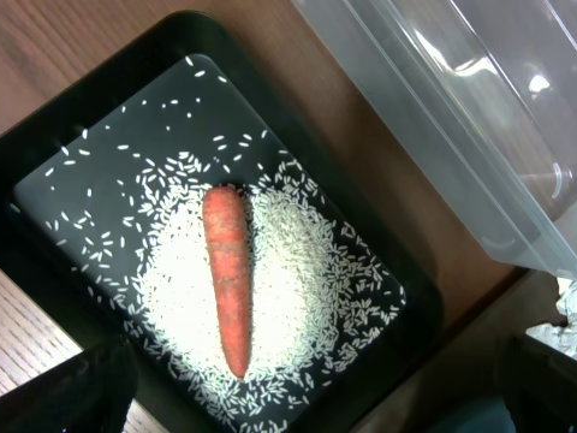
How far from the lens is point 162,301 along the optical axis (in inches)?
10.75

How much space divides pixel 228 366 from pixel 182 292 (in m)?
0.060

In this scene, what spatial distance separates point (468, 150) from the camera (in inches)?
9.16

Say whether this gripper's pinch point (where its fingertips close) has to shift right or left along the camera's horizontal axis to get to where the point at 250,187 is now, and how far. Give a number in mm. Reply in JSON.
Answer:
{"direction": "left", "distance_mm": 32}

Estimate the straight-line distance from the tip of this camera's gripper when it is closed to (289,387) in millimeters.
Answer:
212

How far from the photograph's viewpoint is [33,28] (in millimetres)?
264

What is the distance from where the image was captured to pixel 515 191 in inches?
8.69

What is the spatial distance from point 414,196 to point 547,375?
0.813 feet

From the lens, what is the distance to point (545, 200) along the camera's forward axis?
326 mm

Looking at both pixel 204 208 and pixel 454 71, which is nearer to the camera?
pixel 204 208

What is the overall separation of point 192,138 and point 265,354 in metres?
0.162

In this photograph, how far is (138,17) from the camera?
0.899 feet

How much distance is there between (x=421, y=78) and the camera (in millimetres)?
219

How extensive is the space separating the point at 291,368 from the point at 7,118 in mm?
255

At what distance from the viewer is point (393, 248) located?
0.939ft

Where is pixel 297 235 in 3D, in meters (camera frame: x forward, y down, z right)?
(0.289, 0.014, 0.007)

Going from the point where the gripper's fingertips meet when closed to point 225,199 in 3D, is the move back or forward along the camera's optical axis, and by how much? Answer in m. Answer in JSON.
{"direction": "forward", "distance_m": 0.166}

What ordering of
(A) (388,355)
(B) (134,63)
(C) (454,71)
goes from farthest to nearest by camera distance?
(C) (454,71) → (A) (388,355) → (B) (134,63)

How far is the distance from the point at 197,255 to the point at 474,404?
0.829ft

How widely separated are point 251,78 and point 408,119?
0.364 feet

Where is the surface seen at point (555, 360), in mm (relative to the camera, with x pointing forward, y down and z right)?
(72, 28, 52)

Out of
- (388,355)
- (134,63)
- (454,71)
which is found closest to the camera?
(134,63)

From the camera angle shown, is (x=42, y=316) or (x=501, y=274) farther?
(x=501, y=274)

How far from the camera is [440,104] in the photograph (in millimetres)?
222

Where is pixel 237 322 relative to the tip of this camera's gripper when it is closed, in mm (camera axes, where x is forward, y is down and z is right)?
(173, 39, -39)

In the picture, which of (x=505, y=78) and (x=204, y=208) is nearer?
(x=204, y=208)

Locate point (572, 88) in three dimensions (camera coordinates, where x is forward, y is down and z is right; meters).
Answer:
(0.279, -0.097, 0.214)
